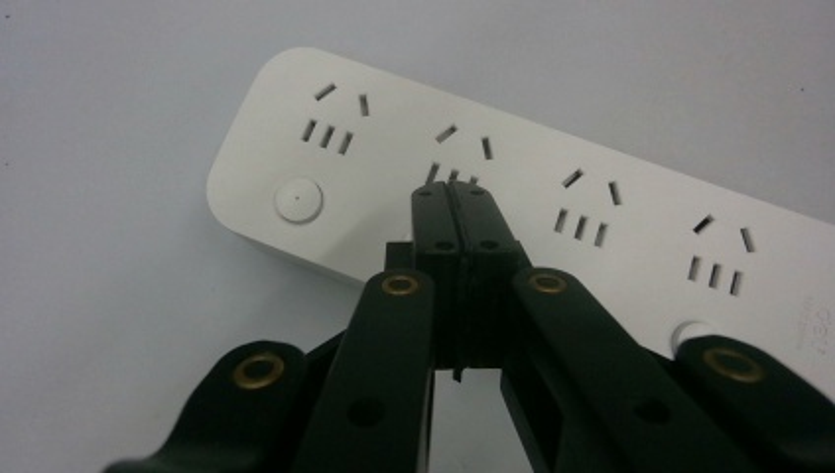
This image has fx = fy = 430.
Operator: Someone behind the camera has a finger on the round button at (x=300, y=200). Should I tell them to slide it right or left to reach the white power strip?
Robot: right
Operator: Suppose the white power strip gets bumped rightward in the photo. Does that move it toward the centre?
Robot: no
